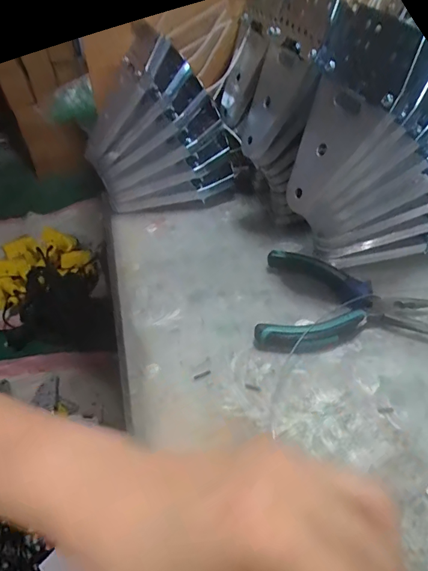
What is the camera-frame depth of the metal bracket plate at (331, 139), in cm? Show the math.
Edges: (359, 97), (291, 209)
Actual span across the line of sight: about 9.8 cm
Span in pixels = sqrt((359 - 291)^2 + (209 - 97)^2) = 131 px
Focal length: about 420 px
Distance from the camera = focal length * actual span / span in pixels = 420 * 9.8 / 131 = 31.4 cm
